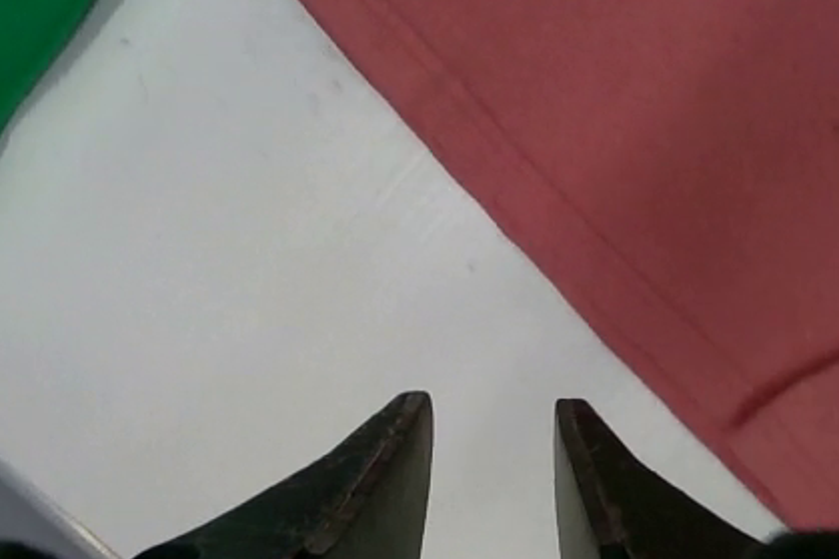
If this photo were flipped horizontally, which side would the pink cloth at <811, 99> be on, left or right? left
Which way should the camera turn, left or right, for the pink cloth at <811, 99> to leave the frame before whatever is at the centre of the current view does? left
